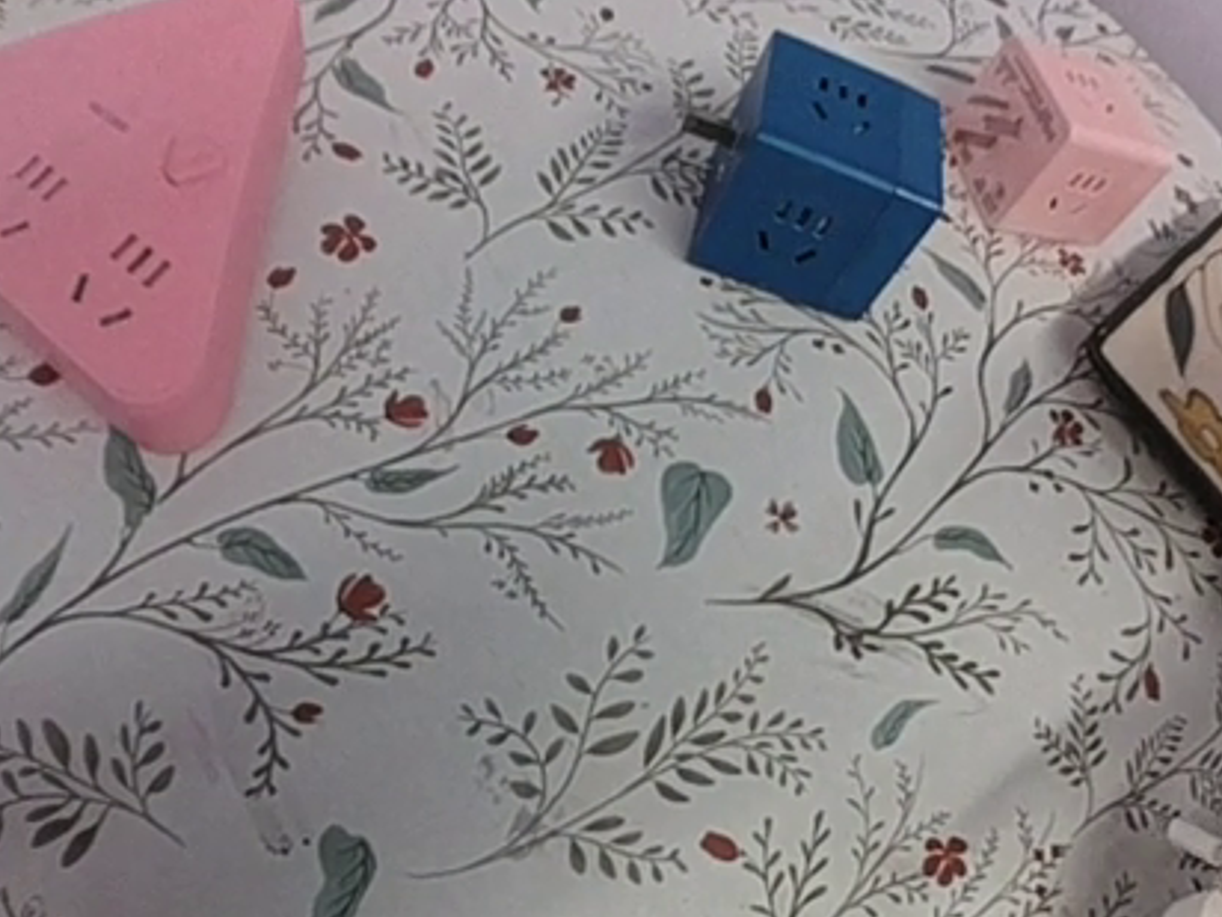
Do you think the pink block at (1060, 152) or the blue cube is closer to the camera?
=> The nearer one is the blue cube.
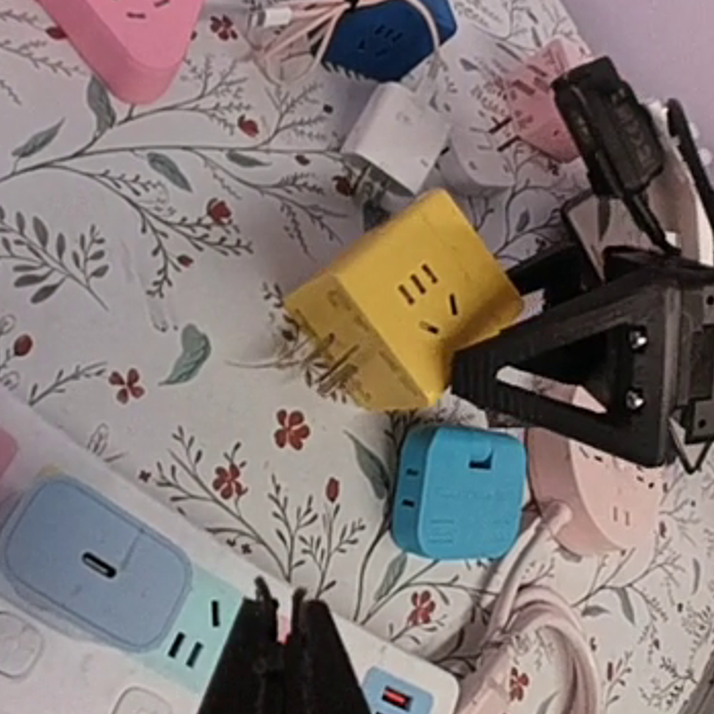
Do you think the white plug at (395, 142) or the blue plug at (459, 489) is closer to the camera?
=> The nearer one is the blue plug.
